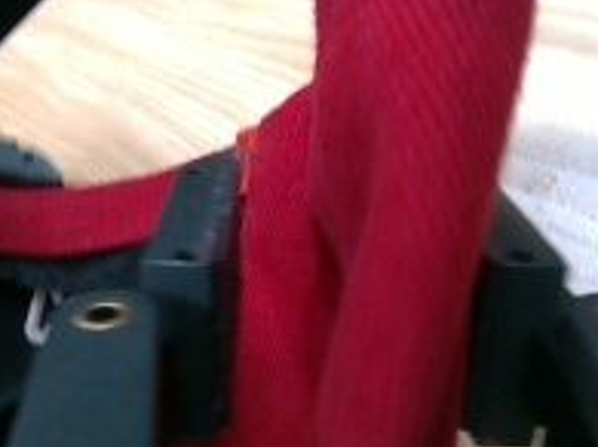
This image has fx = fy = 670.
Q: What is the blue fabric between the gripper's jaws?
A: The fabric between the jaws is red, not blue, and I can't tell what item it belongs to.
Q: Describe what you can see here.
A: A close, blurry view shows folded red fabric between two dark gripper jaws, with a light wood-grain surface behind it.
Q: Any idea how far the point located at 403,50 is from the surface at 44,62 (centimeters)? Tell me briefly.
A: My estimate is 41.6 cm.
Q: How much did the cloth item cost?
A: I can't tell from the photo.
Q: Estimate the camera's range to the point located at 403,50. Give it in centimeters. Tell me briefly.
A: The point located at 403,50 sits about 6.5 cm away.
Q: I'm checking: the surface at 479,163 further than 3 cm from the camera?
A: Yep.
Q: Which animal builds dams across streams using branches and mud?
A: The beaver.
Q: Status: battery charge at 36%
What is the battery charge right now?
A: 36%
Q: What's the distance between the surface at 479,163 and the surface at 372,427 (centimeters)? Tell me briefly.
A: I'd say 3.1 cm.
